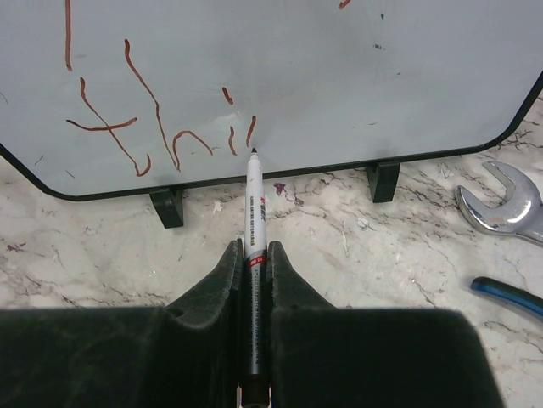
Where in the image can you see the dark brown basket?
I'd need a view that shows the dark brown basket, and this one doesn't.

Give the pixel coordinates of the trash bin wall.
I can't spot any trash bin wall.

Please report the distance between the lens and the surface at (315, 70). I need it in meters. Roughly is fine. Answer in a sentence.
The depth is 0.14 m.

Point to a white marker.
(254, 199)

